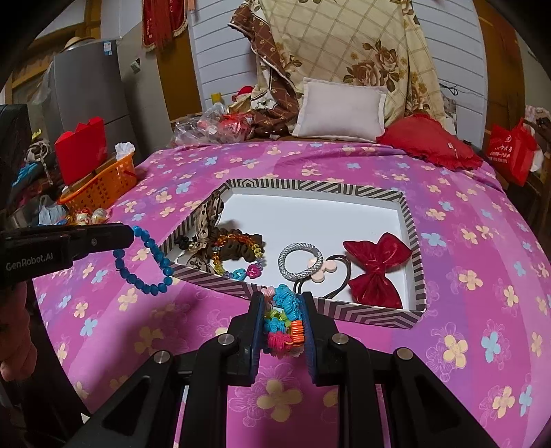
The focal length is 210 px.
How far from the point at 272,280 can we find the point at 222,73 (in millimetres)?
1346

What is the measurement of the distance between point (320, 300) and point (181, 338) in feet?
0.511

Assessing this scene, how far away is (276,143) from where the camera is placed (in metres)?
0.702

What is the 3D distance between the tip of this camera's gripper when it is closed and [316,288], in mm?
114

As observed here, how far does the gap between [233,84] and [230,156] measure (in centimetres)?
78.4

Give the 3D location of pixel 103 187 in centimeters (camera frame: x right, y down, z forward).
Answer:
(-55.9, -18.4, 49.2)

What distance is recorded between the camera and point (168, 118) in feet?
4.103

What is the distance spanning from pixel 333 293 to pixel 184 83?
5.109 feet

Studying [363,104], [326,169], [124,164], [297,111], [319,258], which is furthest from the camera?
[297,111]

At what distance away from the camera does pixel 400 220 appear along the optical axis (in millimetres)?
297

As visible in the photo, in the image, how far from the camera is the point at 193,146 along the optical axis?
851 mm

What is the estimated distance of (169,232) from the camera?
359 mm

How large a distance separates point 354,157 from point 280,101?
585 mm

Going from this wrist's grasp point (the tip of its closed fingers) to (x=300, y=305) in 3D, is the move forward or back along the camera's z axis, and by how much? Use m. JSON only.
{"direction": "back", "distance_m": 0.021}

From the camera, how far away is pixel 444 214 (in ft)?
1.020

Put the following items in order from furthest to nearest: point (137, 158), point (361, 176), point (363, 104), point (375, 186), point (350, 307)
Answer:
point (137, 158) → point (363, 104) → point (361, 176) → point (375, 186) → point (350, 307)

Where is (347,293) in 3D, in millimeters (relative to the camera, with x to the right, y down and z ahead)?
(78, 54, 223)

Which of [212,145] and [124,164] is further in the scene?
[212,145]

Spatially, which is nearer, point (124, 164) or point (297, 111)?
point (124, 164)

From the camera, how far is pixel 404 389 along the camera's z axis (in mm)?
45

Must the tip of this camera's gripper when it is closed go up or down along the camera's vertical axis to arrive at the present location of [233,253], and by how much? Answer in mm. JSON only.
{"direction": "up", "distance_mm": 26}

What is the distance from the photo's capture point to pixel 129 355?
0.598 feet

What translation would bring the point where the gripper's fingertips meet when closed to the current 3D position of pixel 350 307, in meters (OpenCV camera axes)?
(0.064, 0.020, 0.047)

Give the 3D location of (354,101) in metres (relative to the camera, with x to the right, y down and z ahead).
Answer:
(0.351, -0.655, 0.762)

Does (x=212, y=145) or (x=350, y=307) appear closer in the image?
(x=350, y=307)

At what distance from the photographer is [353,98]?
76.5 cm

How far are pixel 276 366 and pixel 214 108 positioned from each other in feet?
3.935
